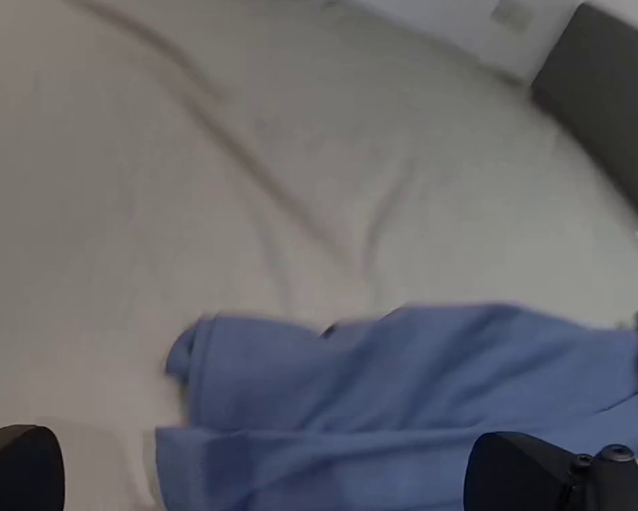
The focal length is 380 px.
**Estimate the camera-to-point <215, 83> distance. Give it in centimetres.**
41.2 cm.

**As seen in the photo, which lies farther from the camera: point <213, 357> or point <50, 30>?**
Point <50, 30>.

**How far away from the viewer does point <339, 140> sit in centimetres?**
43.8 cm.

